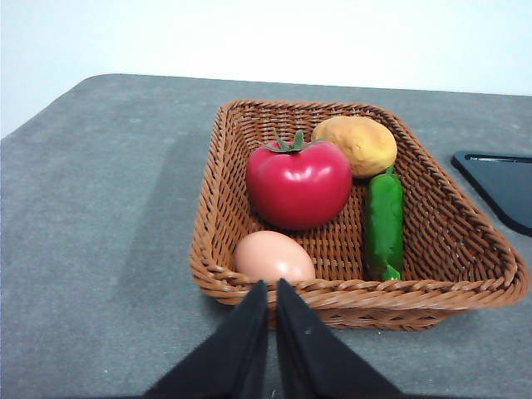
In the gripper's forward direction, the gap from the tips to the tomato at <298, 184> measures 16.3 cm.
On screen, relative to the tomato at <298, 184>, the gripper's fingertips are lower.
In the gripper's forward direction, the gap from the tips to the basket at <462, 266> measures 11.5 cm.
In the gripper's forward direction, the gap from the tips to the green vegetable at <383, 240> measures 14.4 cm.
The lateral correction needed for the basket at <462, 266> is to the right.
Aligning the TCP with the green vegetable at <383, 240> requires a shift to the right.
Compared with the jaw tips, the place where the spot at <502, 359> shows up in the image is lower.
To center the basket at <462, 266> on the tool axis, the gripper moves 12.5 cm to the right and 5.8 cm down.
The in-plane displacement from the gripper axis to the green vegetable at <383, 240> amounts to 8.1 cm to the right and 5.4 cm down.
